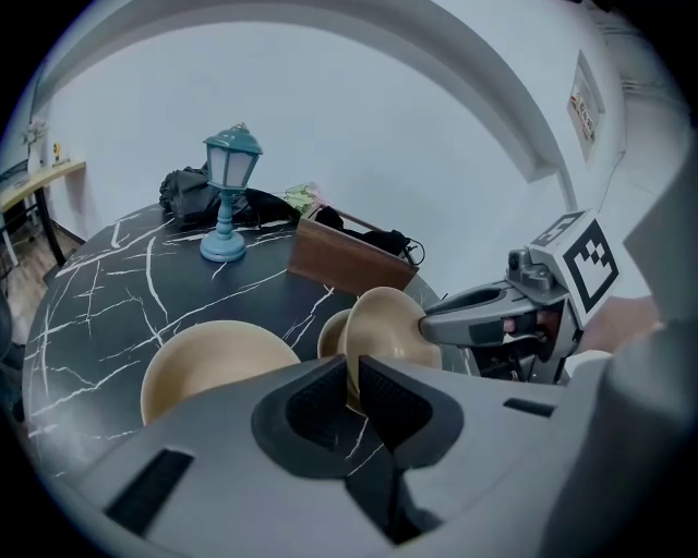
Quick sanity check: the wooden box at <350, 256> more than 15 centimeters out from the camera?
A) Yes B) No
A
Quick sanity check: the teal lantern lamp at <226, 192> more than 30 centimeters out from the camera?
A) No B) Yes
A
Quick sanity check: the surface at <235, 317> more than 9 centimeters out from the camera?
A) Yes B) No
A
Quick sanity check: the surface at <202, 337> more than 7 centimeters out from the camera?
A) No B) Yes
B
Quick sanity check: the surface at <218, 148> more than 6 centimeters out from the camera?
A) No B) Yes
B
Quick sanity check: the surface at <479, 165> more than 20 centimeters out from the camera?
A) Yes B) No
A
